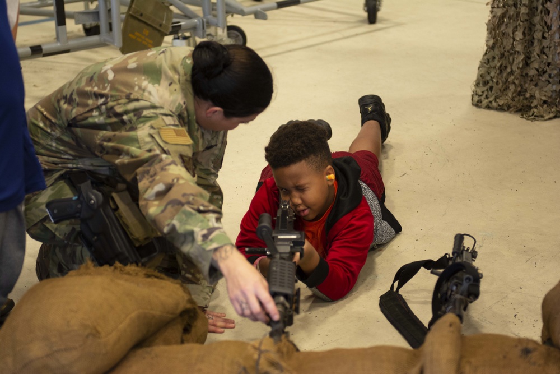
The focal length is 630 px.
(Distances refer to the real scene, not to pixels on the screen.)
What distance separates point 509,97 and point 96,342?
9.77ft

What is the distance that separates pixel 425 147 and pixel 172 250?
1.70 meters

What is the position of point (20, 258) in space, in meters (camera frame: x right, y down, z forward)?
(-0.66, 0.18, 1.61)

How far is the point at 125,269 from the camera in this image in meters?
1.57

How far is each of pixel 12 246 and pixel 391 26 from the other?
14.4 feet

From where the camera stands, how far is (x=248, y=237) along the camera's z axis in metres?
2.17

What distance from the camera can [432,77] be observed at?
165 inches

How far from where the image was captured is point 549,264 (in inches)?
87.8

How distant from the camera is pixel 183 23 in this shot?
4148mm

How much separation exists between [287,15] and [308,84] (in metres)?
1.97

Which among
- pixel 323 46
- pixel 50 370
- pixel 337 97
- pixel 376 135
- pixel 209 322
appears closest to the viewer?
pixel 50 370

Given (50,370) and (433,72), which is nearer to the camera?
(50,370)

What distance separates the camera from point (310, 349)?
6.13 feet

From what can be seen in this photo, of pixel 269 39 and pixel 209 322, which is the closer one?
pixel 209 322

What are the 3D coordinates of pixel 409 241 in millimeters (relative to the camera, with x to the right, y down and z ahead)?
(495, 208, 2414)

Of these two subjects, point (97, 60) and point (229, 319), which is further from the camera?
point (97, 60)

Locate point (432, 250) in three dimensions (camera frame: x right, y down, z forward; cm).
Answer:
(56, 23, 234)

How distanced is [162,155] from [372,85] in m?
2.75

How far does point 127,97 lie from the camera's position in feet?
5.37

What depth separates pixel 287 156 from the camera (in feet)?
6.63

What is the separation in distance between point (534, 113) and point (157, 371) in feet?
9.53

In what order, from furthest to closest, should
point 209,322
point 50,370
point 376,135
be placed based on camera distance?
point 376,135 → point 209,322 → point 50,370

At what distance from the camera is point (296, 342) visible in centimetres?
191
